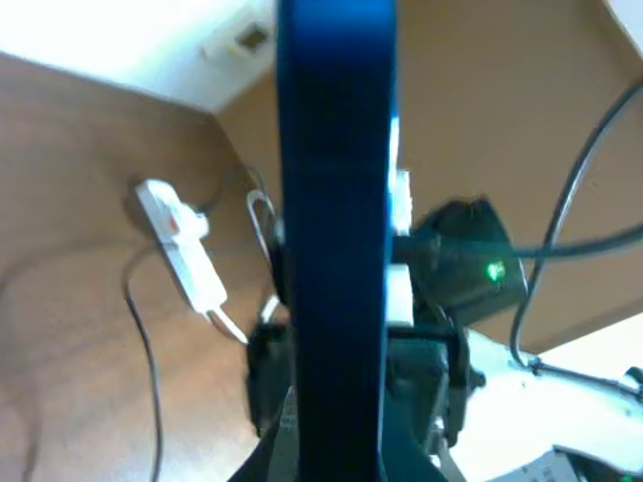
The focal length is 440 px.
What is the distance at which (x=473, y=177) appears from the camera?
0.861 m

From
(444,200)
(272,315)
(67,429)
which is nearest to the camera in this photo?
(67,429)

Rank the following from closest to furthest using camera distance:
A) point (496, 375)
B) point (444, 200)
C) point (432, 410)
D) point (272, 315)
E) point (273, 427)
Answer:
1. point (273, 427)
2. point (432, 410)
3. point (496, 375)
4. point (272, 315)
5. point (444, 200)

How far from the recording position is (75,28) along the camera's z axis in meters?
0.614

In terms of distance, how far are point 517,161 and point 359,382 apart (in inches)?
34.71

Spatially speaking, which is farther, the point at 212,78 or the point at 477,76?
the point at 212,78

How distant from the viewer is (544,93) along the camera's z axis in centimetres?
80.4

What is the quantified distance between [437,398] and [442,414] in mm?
22

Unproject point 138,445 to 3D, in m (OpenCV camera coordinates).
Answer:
(-0.187, 0.210, 0.452)

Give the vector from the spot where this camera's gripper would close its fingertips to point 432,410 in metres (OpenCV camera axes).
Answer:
(0.039, 0.032, 0.072)

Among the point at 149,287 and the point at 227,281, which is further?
the point at 227,281

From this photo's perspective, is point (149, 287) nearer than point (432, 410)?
No

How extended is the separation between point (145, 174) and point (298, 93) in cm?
72.4

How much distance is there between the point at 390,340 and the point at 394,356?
0.048 ft

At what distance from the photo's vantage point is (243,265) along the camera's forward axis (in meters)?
0.813

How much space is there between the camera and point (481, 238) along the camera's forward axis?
9.73 inches

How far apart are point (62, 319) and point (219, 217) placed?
0.398 meters

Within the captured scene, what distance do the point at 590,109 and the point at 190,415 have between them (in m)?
0.834

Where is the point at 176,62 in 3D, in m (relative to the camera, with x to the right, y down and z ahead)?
(-0.263, -0.325, 0.801)

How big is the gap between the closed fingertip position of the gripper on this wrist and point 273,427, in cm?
3.0

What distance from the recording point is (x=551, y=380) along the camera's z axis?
317mm

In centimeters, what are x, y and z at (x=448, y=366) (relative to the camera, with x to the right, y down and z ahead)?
(5.7, 5.6, 19.2)

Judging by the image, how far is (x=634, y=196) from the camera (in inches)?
30.20

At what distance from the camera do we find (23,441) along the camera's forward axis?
37.1cm

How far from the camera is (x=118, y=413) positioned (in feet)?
1.486

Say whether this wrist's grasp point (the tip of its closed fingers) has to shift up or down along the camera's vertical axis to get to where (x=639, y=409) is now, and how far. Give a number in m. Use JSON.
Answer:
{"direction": "down", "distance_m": 0.098}

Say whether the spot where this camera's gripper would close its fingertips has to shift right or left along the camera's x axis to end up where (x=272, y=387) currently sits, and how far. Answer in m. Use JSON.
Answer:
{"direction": "left", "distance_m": 0.026}
